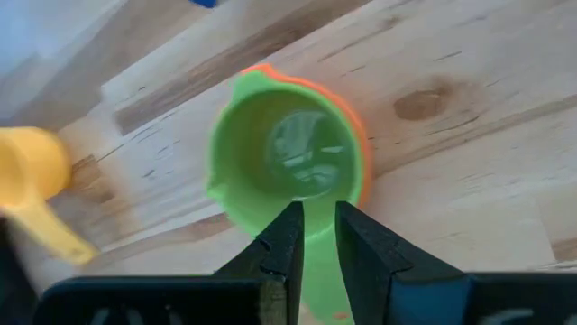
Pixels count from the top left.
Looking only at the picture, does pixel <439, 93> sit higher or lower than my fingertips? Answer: higher
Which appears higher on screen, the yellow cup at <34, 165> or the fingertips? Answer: the yellow cup at <34, 165>
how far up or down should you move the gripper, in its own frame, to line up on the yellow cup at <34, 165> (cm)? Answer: down: 2.9
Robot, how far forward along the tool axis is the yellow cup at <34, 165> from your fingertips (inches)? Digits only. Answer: 4.9
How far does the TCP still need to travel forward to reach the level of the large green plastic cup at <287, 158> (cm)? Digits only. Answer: 8.4
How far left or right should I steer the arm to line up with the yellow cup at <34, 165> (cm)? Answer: left: 22.4
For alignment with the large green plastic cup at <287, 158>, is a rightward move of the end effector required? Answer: no
